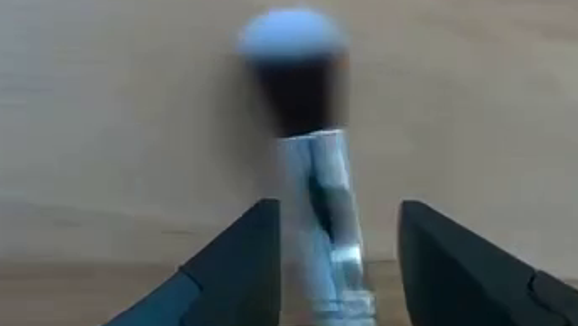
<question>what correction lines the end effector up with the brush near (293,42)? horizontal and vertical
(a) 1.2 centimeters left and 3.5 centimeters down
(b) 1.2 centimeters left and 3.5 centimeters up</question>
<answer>(b)</answer>
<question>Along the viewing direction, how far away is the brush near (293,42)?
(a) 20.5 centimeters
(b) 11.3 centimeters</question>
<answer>(b)</answer>
